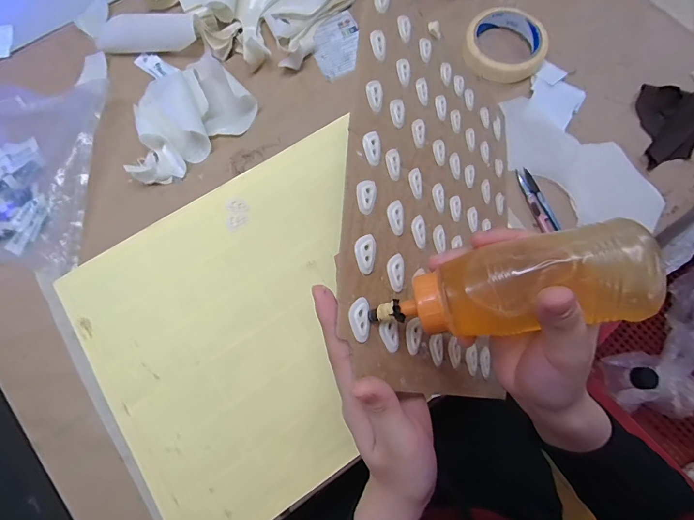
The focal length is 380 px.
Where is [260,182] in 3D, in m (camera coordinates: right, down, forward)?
(-0.098, -0.088, 0.429)

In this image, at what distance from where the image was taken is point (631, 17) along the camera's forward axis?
50.1cm

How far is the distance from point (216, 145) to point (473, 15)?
363 mm

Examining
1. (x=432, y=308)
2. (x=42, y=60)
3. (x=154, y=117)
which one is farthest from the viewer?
(x=42, y=60)

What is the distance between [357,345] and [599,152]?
1.310 ft

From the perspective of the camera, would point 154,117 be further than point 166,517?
Yes

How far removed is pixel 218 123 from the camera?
1.466ft

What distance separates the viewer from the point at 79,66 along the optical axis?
46.2 cm

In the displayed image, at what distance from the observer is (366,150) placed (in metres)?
0.26

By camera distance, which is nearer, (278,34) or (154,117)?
(154,117)

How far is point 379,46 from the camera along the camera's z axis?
290 mm

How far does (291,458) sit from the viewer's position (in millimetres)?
362

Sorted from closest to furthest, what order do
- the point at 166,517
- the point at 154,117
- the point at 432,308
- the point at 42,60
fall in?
the point at 432,308, the point at 166,517, the point at 154,117, the point at 42,60

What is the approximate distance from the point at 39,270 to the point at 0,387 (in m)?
0.12

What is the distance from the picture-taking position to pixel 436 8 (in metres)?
0.50

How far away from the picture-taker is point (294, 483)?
0.35m

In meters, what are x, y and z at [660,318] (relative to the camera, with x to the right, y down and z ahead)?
(0.638, 0.119, 0.773)

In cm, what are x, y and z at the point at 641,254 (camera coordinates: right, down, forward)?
(13.1, -0.2, 16.9)

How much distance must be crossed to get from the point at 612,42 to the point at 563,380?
1.645 feet

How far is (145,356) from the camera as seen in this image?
1.249 feet

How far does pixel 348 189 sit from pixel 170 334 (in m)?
0.26

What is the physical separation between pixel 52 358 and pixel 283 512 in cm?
27.1

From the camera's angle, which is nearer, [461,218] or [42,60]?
[461,218]
